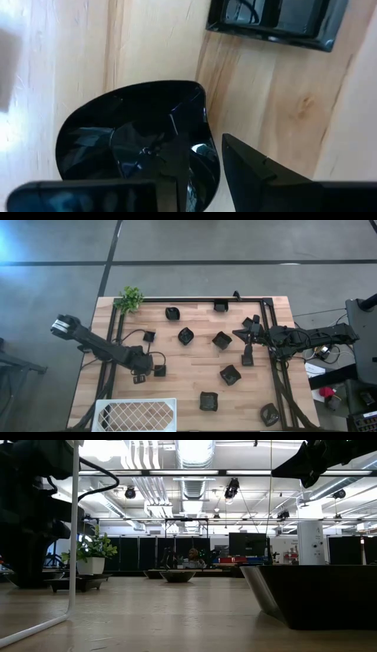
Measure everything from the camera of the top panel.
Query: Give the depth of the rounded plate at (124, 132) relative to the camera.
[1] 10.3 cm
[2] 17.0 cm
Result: [1] 10.3 cm
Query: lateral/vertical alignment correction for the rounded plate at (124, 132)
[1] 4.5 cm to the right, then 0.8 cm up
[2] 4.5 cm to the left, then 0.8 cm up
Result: [2] 4.5 cm to the left, then 0.8 cm up
